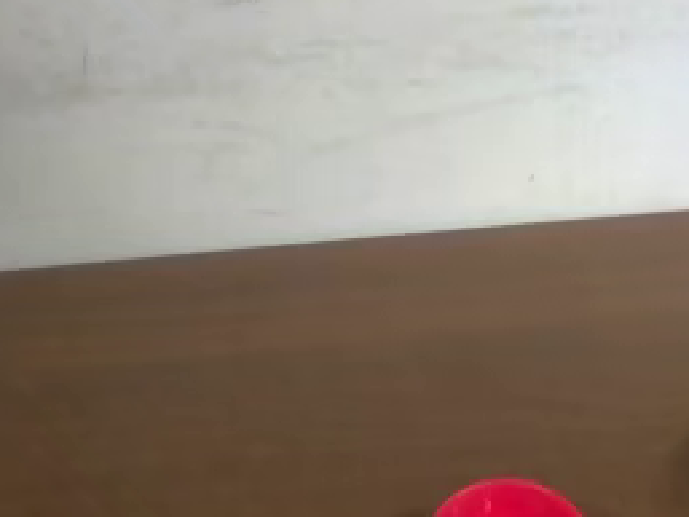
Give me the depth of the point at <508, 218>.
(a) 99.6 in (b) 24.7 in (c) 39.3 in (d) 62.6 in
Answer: b
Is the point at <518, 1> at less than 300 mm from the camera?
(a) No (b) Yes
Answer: a
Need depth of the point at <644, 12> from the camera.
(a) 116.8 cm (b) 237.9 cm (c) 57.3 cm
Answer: c
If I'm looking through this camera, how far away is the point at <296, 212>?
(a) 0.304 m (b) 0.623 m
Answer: b
